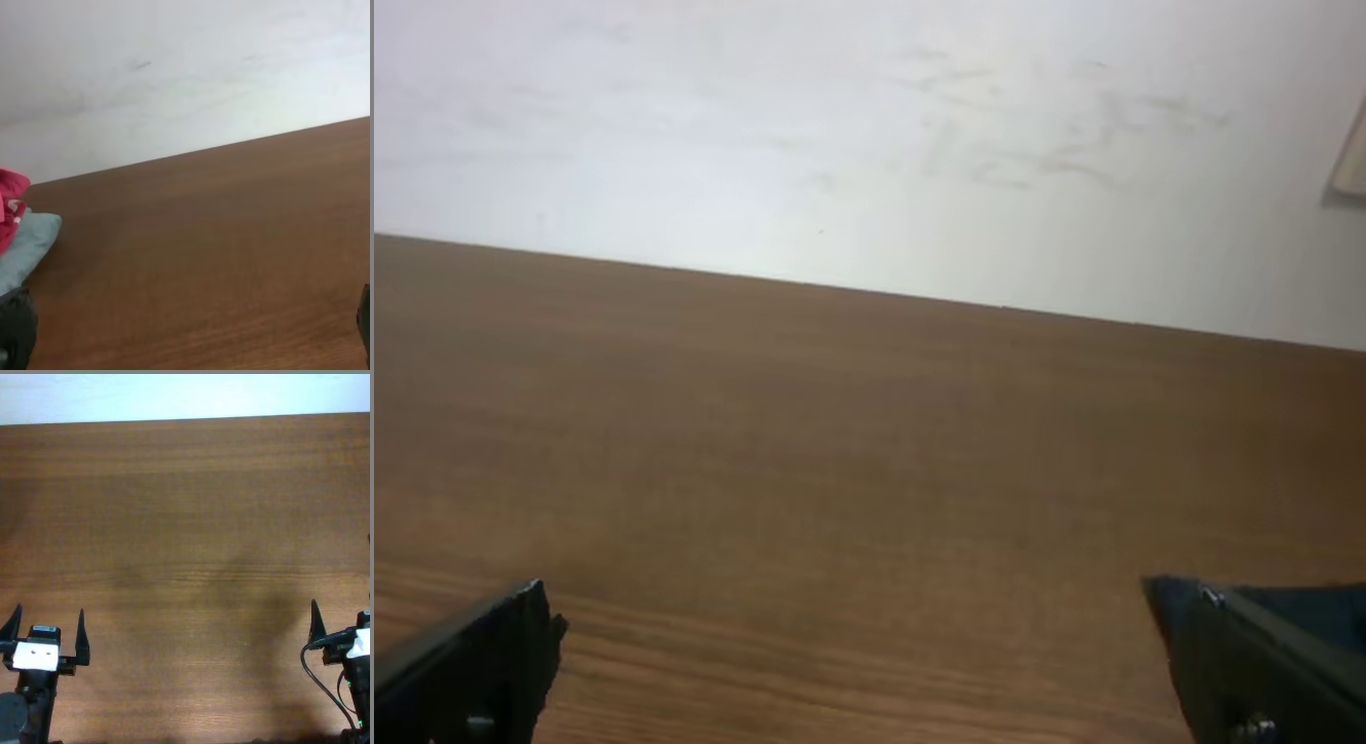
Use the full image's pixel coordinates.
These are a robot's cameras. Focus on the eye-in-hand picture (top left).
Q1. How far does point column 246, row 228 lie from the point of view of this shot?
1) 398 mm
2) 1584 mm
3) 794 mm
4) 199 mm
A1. 1

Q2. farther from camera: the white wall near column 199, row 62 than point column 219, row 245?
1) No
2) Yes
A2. 2

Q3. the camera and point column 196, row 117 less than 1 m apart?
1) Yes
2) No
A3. 1

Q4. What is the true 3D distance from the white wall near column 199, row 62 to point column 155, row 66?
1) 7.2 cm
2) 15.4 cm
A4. 1

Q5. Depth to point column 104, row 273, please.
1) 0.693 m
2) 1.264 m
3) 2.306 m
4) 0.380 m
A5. 4

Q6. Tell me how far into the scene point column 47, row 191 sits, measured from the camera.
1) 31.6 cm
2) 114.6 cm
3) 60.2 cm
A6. 3

